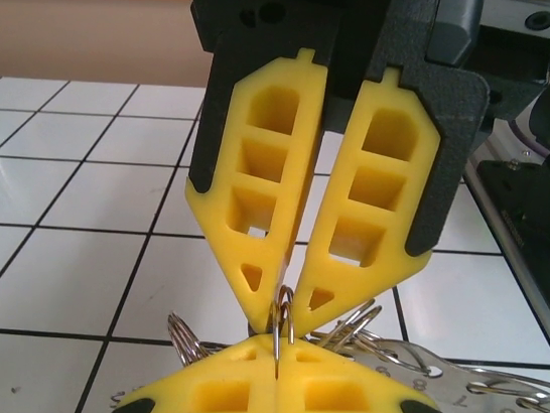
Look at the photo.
Q: Determine the distance from the surface at 267,62 to the surface at 310,308.
A: Roughly 5.7 centimeters.
Q: Determine the distance from the surface at 279,193 to the surface at 38,148.
A: Roughly 43.2 centimeters.
Q: Determine the distance from the surface at 237,226 to the surface at 236,54.
A: Roughly 4.0 centimeters.
